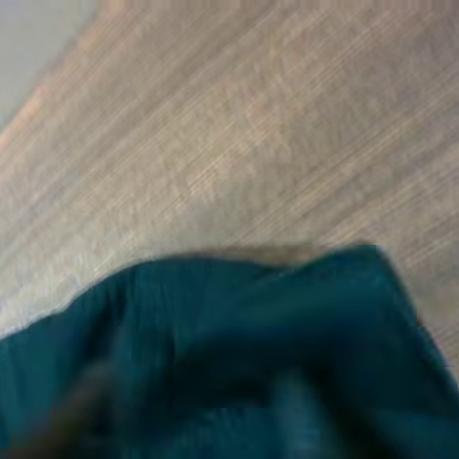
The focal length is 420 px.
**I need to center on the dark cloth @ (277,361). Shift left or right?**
right

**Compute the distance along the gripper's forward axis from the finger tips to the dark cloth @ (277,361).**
6.3 cm

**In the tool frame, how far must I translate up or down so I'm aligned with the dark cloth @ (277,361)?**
5.1 cm down

